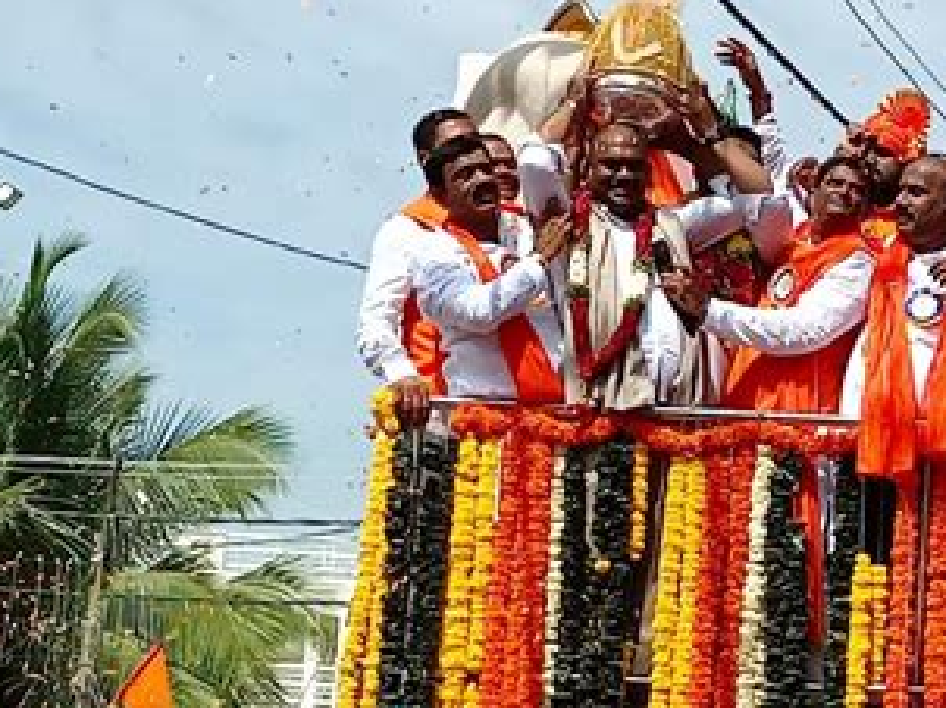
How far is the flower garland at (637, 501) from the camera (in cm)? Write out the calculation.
Opposite edges: (642, 444), (636, 559)
Actual size ≈ 28.2 cm
Apparent size = sqrt((642 - 636)^2 + (559 - 444)^2) = 115 px
Focal length ≈ 2810 px
Depth = focal length * actual size / apparent size = 2810 * 28.2 / 115 = 689.1 cm
